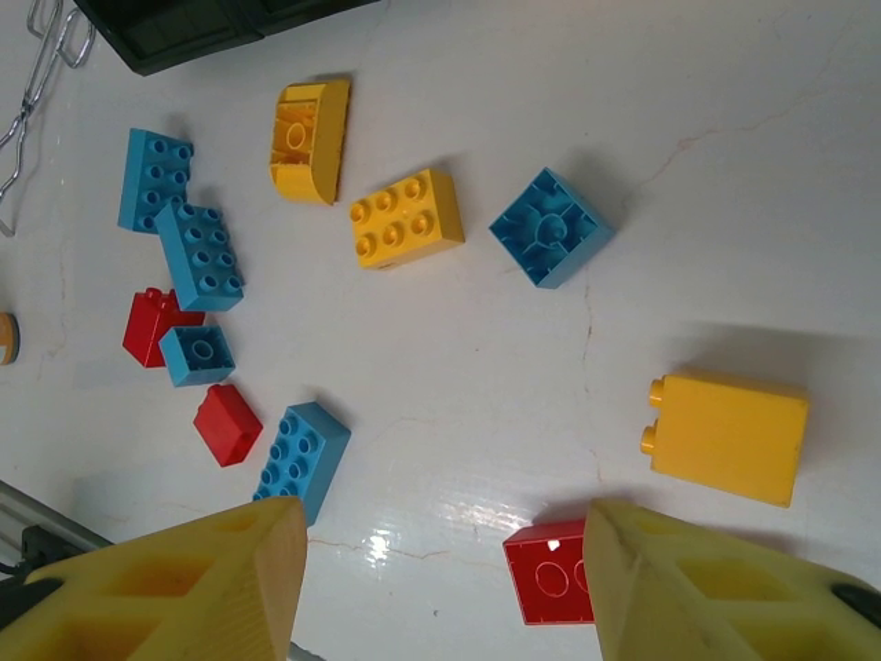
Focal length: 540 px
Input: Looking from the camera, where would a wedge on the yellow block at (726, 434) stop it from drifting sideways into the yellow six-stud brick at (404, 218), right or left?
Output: left
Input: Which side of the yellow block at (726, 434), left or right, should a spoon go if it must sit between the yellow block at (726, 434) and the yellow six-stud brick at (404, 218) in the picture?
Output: left
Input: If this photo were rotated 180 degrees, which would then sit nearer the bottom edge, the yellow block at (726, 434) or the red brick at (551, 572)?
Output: the yellow block
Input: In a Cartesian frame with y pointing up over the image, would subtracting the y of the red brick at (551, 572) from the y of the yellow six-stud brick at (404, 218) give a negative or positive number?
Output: positive
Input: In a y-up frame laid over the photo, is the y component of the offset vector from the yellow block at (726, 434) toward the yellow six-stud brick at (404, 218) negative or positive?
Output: positive
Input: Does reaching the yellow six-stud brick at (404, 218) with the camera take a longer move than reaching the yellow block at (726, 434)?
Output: yes
